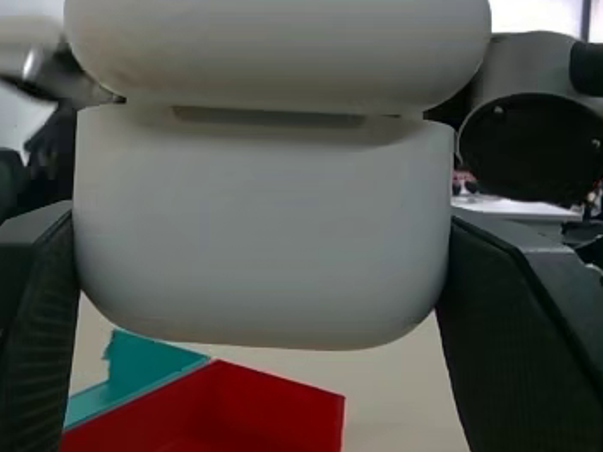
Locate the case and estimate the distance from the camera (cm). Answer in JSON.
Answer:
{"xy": [261, 199], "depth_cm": 8.7}

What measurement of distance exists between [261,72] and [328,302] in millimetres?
31

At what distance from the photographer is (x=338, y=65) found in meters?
0.077

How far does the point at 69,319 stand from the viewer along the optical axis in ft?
0.284

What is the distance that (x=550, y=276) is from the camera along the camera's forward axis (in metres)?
0.077

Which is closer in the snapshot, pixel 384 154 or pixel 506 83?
pixel 384 154

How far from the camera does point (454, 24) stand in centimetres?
7.7

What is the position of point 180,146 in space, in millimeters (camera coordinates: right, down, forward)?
(-16, -10, 85)

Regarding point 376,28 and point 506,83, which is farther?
point 506,83

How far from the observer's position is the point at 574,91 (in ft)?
1.032

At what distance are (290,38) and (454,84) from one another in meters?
0.021

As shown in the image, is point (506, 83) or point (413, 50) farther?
point (506, 83)

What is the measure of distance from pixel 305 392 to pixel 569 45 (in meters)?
0.208

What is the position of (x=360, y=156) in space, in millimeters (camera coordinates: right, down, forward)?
(7, -9, 87)

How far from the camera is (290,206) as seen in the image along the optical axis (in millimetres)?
87

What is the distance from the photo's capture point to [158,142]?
85 mm

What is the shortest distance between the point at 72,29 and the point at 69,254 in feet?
0.098

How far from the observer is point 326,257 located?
0.087 metres
